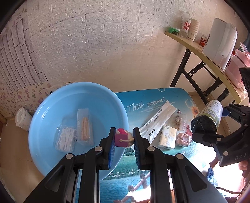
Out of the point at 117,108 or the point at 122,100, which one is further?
the point at 122,100

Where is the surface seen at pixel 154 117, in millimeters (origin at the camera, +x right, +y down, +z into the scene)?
(92, 37, 288)

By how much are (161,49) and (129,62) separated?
257 millimetres

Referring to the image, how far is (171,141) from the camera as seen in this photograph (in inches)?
9.02

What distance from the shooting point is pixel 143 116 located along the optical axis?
0.300m

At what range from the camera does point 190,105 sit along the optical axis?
34.0 centimetres

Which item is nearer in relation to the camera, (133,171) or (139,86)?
(133,171)

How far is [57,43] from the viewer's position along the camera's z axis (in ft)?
1.253

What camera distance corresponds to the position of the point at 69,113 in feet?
0.873

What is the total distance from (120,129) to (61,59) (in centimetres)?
64.8

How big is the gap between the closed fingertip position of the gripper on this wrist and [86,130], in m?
0.120

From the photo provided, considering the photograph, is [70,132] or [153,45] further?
[153,45]

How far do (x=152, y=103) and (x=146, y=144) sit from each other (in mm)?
265

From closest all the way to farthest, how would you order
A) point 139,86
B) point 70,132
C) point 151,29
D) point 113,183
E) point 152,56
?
point 113,183 → point 70,132 → point 151,29 → point 152,56 → point 139,86

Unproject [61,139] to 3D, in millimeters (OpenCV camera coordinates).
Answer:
(-176, 95, 214)

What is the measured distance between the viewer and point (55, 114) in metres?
0.234

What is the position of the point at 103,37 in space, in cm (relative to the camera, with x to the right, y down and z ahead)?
(-12.4, -39.7, 44.9)

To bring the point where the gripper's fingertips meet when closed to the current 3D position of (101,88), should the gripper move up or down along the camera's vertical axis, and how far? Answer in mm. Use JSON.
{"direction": "up", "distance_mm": 79}

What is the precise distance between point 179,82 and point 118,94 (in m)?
0.841

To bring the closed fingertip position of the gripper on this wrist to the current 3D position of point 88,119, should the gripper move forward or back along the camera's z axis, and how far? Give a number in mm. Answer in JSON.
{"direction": "forward", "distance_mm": 91}

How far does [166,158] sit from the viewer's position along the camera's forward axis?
6.8 cm

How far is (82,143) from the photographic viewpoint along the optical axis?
0.666 ft

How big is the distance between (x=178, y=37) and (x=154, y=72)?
384mm

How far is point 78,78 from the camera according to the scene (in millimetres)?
643

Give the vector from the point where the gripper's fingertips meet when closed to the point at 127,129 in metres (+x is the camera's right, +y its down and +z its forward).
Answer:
(0.005, 0.008, 0.038)

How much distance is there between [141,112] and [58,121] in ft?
0.885

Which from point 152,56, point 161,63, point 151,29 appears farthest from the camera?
point 161,63
